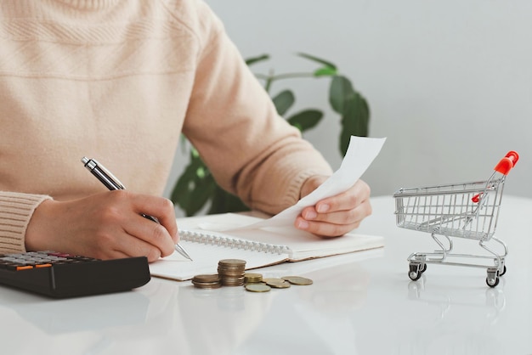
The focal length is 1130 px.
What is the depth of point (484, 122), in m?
1.97
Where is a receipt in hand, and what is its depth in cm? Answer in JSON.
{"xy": [333, 183], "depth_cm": 110.2}
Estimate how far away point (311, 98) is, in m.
2.34
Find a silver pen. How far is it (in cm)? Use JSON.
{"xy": [118, 186], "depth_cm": 103.0}
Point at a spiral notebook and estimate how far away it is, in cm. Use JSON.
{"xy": [248, 245], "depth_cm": 106.7}
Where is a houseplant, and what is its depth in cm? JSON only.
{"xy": [304, 121], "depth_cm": 216.5}
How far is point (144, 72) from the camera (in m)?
1.34
